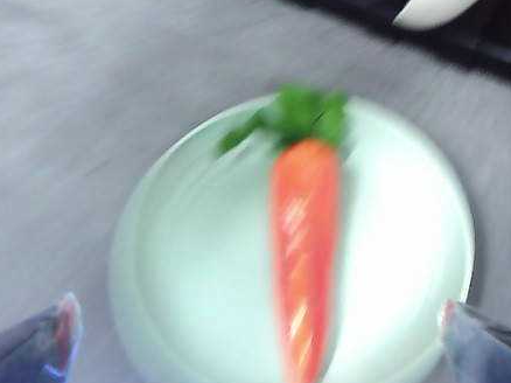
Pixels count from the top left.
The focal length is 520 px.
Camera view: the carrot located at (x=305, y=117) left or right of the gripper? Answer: right
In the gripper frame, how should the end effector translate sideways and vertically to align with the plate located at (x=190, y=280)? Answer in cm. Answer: left: 4.4 cm / down: 8.4 cm
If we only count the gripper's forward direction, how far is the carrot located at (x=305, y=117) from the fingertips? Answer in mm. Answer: 199 mm
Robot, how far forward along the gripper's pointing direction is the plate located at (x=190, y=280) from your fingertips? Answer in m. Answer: 0.172 m
